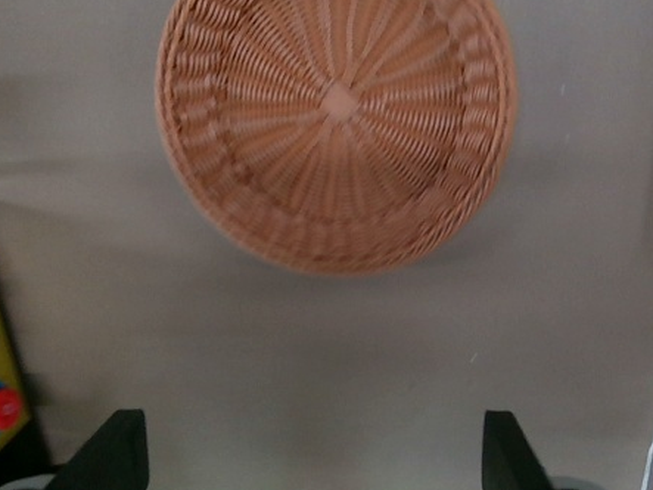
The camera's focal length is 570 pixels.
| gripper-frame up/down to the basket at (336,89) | Up 12.3 cm. |
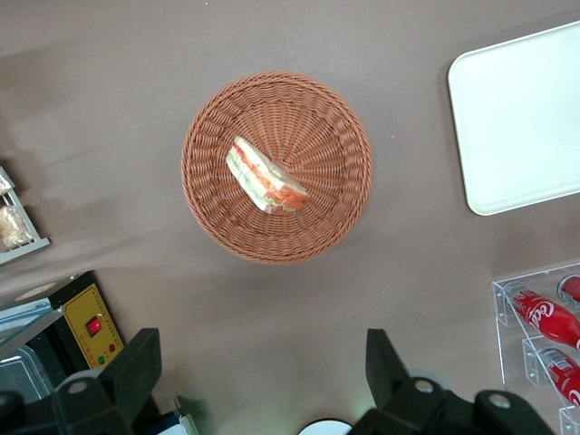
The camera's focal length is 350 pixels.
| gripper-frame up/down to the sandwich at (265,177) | Up 6.0 cm. |
